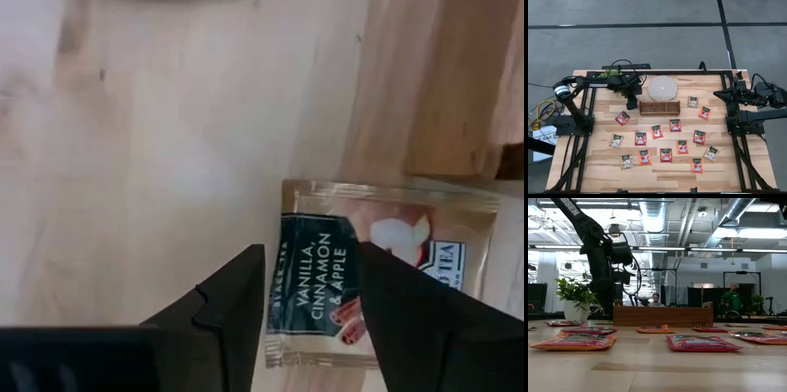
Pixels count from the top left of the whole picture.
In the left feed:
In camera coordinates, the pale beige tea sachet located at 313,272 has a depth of twelve centimetres.
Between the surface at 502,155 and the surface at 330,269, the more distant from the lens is the surface at 330,269.
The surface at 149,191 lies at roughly thirteen centimetres from the camera.
